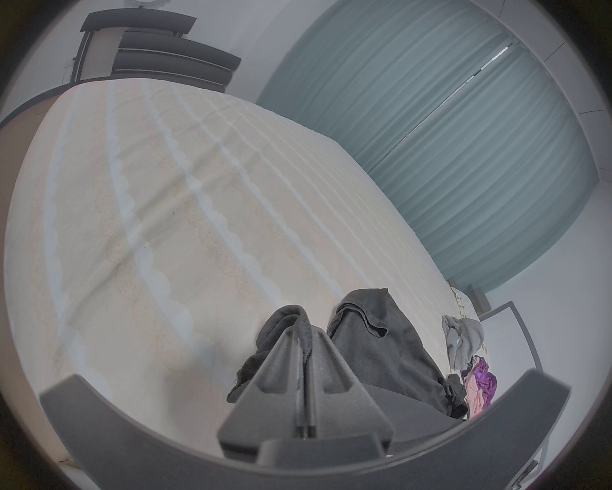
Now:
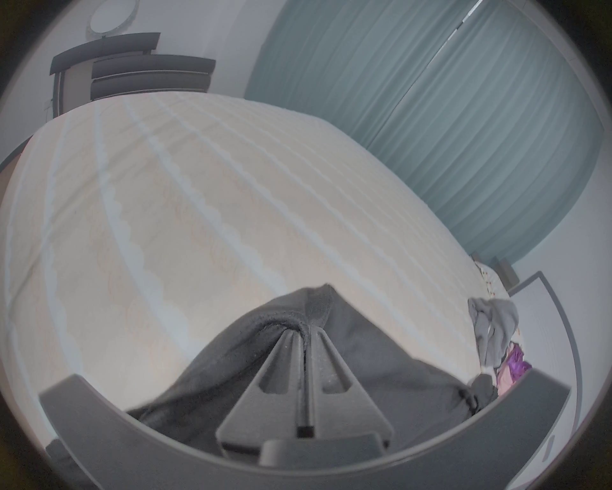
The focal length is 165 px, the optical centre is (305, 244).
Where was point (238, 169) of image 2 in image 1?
[299, 198]
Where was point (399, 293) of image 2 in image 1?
[397, 302]
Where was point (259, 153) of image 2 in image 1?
[307, 183]
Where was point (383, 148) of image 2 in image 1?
[383, 175]
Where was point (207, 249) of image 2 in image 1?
[300, 264]
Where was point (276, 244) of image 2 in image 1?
[334, 263]
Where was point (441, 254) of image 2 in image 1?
[424, 278]
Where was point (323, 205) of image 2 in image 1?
[352, 234]
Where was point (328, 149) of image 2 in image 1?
[346, 178]
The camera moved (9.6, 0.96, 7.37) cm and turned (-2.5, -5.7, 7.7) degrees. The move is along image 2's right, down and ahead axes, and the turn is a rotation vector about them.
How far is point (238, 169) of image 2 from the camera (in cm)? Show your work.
In image 1: (299, 198)
Lens distortion: too large to triangulate
Estimated depth ≈ 19.9 cm
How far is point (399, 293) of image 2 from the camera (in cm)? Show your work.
In image 1: (397, 302)
Lens distortion: too large to triangulate
Estimated depth ≈ 20.3 cm
